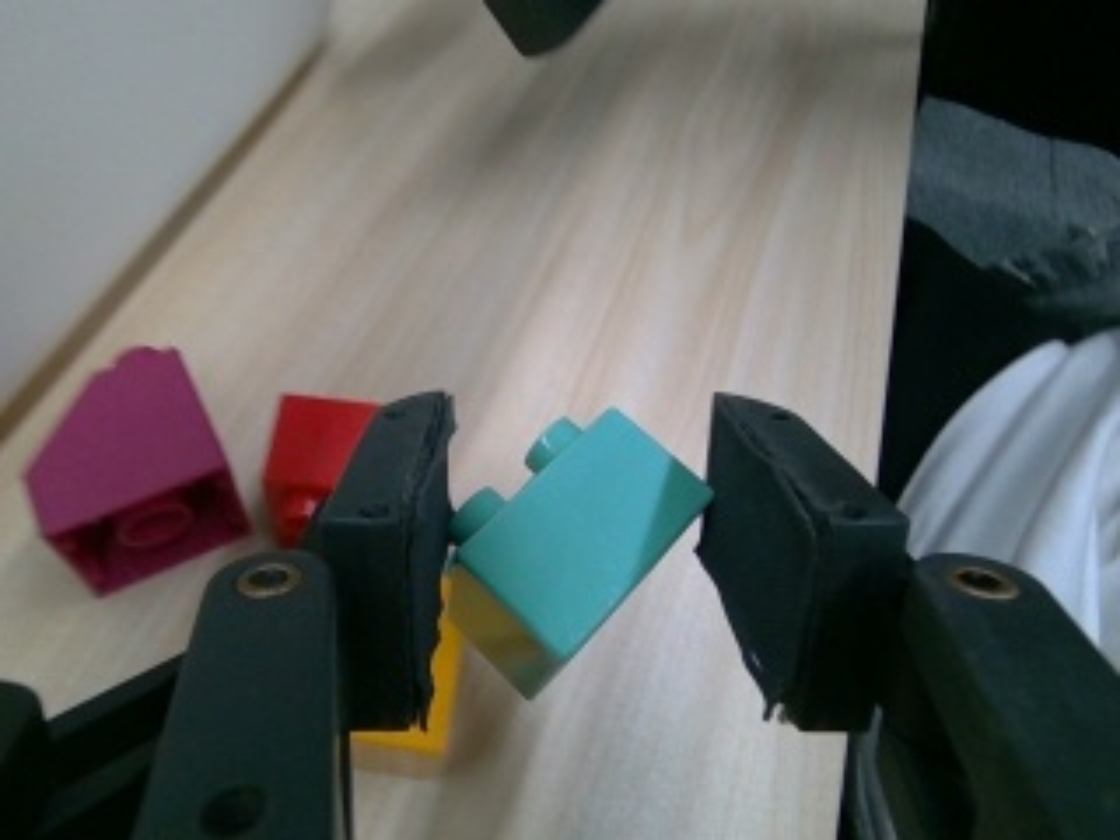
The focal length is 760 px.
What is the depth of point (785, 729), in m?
0.16
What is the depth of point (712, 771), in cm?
15.0
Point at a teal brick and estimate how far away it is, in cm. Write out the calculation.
Location: (572, 547)
Edges: (469, 635), (652, 438)
Size in the image = √((652 - 469)² + (635 - 438)²) = 269 px
Physical size ≈ 3.2 cm
Distance from the camera = focal length × physical size / size in the image = 760 × 3.2 / 269 = 9.0 cm
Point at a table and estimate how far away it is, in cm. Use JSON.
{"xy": [687, 229], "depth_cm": 23.2}
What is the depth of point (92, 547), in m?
0.14
